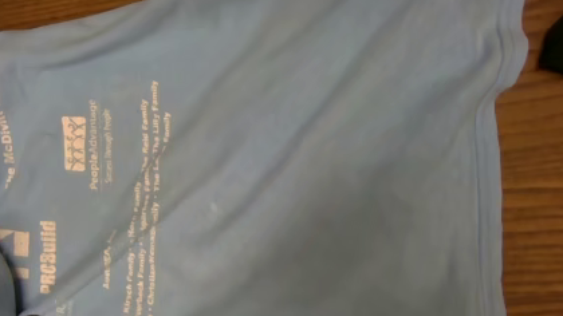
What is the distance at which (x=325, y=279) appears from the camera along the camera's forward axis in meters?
0.294

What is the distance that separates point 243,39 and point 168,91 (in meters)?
0.065

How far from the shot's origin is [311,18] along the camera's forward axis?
0.303 m

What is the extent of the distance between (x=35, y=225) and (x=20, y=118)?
0.270 feet

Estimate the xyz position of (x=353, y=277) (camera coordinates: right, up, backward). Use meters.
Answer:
(0.048, -0.081, -0.292)

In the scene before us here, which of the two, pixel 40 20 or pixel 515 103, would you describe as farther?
pixel 40 20

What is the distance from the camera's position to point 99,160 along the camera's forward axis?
1.026 feet

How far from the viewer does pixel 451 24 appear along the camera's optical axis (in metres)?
0.294

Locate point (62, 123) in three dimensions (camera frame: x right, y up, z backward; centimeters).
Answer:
(-16.4, 2.6, -31.7)

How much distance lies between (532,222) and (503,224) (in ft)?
0.058

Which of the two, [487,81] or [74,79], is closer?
[487,81]

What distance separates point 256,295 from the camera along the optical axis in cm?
29.8

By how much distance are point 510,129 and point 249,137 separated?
6.66 inches

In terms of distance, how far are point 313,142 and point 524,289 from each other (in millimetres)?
166

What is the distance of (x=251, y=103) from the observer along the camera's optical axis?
0.304 meters

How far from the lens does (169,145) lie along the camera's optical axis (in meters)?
0.308

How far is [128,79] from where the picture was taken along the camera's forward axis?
0.313 metres

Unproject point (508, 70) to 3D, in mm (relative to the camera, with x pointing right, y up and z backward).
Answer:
(145, 56, -289)

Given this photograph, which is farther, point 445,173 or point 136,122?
point 136,122

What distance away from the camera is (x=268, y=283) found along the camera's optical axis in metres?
0.297

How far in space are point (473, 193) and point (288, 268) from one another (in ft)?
0.430
